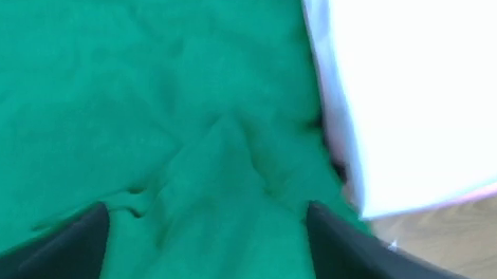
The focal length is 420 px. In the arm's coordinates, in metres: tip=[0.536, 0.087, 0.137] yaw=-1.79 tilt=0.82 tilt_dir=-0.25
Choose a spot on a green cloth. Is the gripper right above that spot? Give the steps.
Green cloth: pixel (111, 55)
Going straight down, the gripper lands at: (205, 178)
Offset right in the picture: about -0.056 m
Offset up in the picture: about 0.076 m
Picture right, in the arm's axes = (cos(yaw), sin(yaw)) = (cos(-1.79), sin(-1.79)) = (-0.217, -0.976)
Picture up, in the arm's axes = (-sin(yaw), cos(yaw)) = (0.976, -0.217)
Move = offset right * picture right + offset up * picture up = -0.056 * (-0.217, -0.976) + 0.076 * (0.976, -0.217) = (0.086, 0.038) m
Goal = tip + move = (0.536, 0.087) + (0.086, 0.038) = (0.622, 0.125) m
Distance to move = sqrt(0.086^2 + 0.038^2) = 0.094 m
Lined up (within 0.02 m)? 0.094 >= 0.02, so no
